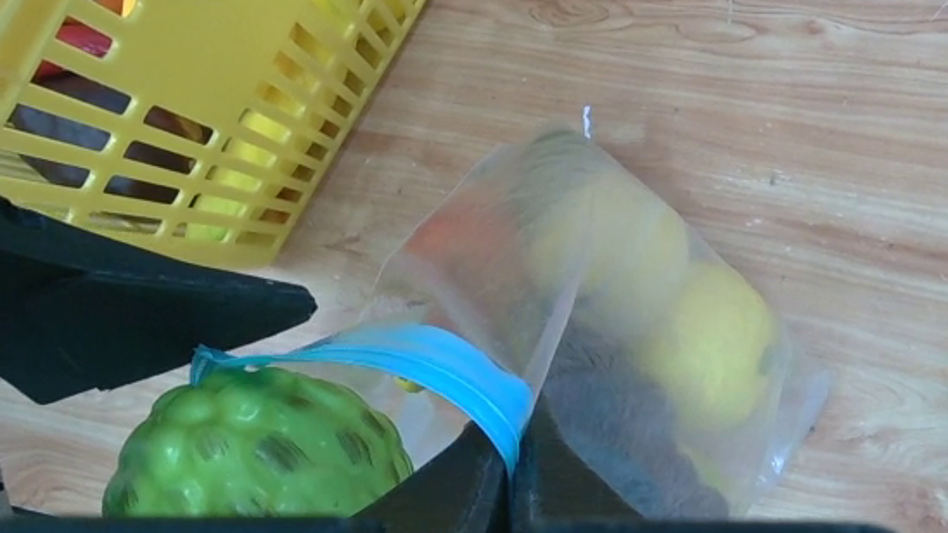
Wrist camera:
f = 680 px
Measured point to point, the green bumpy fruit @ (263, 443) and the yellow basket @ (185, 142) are 17.9cm apart.
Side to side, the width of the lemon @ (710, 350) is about 6.4cm.
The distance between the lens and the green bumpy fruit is 15.7cm.
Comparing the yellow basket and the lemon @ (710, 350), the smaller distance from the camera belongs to the yellow basket.
